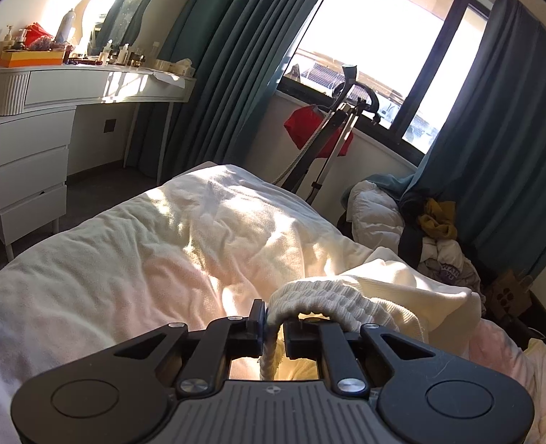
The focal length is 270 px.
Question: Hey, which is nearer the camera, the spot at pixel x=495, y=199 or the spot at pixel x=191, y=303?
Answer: the spot at pixel x=191, y=303

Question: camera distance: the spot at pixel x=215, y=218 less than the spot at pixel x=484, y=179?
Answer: yes

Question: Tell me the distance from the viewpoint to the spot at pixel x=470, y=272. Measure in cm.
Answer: 101.9 cm

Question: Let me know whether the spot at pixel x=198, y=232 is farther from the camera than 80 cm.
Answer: no

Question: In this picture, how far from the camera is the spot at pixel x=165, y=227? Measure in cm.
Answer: 36.7 cm

